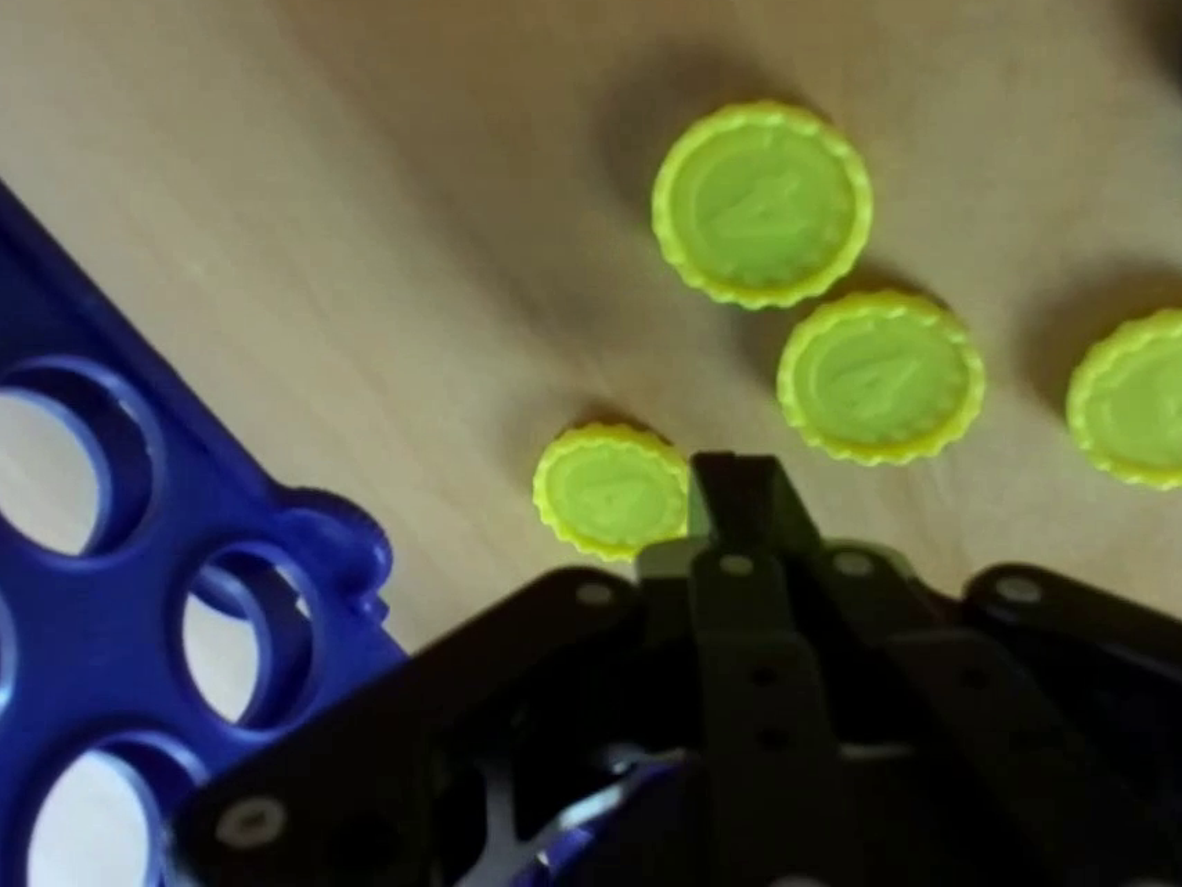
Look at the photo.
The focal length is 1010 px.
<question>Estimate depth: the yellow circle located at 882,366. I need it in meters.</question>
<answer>Roughly 0.159 meters from the viewpoint.</answer>
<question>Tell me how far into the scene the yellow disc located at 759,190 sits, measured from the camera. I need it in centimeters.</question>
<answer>I'd say 14.7 centimeters.</answer>
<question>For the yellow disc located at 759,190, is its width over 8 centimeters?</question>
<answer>no</answer>
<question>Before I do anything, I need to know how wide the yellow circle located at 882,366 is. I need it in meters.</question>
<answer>Something like 0.031 meters.</answer>
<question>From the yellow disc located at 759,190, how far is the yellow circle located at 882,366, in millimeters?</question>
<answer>Roughly 35 millimeters in a straight line.</answer>
